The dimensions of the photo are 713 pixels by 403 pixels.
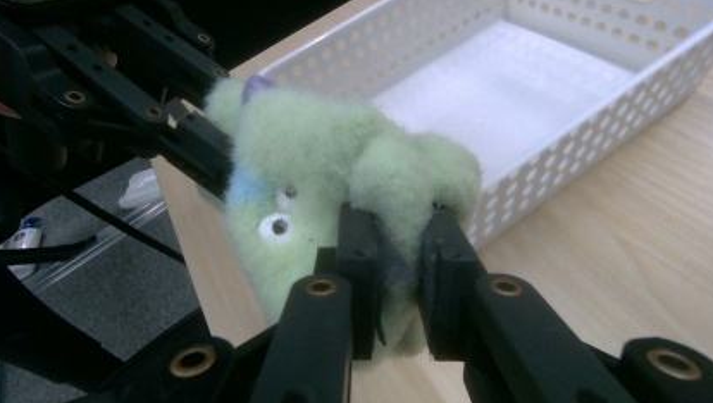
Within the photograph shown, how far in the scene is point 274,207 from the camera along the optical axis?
99 millimetres

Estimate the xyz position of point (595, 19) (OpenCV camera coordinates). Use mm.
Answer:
(205, -156, 319)

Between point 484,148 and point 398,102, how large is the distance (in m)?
0.102

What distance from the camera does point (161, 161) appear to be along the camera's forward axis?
0.411 meters

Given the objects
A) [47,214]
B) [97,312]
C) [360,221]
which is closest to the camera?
[360,221]

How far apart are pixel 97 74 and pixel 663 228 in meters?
0.308

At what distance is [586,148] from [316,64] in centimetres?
21.9

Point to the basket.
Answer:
[595,105]

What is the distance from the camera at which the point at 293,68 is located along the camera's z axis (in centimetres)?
31.7

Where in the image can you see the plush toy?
[336,176]

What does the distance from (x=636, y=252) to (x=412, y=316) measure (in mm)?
213

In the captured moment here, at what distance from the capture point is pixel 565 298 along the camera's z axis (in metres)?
0.224

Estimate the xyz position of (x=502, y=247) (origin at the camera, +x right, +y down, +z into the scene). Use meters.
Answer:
(0.098, 0.031, 0.253)

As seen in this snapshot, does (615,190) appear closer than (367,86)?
Yes

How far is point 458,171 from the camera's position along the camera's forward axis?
0.296 ft

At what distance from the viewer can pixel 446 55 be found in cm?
38.3

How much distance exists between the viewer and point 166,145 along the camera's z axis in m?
0.139

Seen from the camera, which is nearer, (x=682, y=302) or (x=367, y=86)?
(x=682, y=302)

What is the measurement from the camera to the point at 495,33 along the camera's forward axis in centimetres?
38.3
